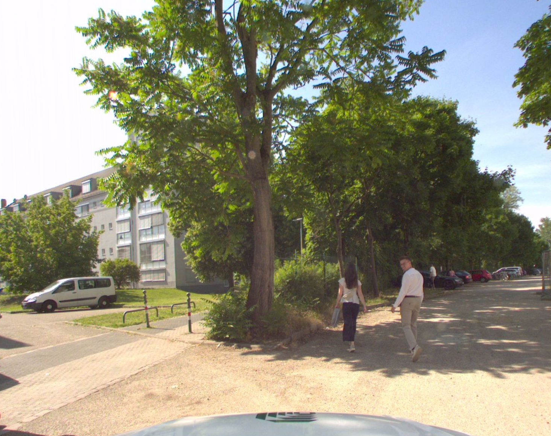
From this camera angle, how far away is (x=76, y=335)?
9837mm

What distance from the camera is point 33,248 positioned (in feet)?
90.9

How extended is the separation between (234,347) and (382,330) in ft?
12.6

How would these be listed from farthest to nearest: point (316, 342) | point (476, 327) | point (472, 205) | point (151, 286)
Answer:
point (151, 286)
point (472, 205)
point (476, 327)
point (316, 342)

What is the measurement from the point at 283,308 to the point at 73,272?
80.9 feet

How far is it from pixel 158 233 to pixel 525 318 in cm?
3670

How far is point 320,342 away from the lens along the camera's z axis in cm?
762

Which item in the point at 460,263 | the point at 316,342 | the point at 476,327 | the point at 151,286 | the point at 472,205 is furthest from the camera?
the point at 460,263

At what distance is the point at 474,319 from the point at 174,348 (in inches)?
319

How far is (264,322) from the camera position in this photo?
796cm

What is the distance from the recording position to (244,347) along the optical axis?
23.6ft

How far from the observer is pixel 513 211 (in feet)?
228

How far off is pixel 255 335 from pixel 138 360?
2429 mm

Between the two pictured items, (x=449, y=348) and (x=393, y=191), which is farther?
(x=393, y=191)

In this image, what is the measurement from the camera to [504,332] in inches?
312

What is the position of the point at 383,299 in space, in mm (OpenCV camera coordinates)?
(4726, 3527, 15686)

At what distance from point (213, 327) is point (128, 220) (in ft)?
127

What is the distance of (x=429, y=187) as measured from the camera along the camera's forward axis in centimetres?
1671

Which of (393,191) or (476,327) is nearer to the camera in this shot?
(476,327)

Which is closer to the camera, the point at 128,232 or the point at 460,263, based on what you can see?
the point at 128,232

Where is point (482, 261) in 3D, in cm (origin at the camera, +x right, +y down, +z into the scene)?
(3105, 647, 5414)

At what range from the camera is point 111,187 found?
9.59 meters

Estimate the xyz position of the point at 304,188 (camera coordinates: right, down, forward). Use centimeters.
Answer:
(74, -72, 965)
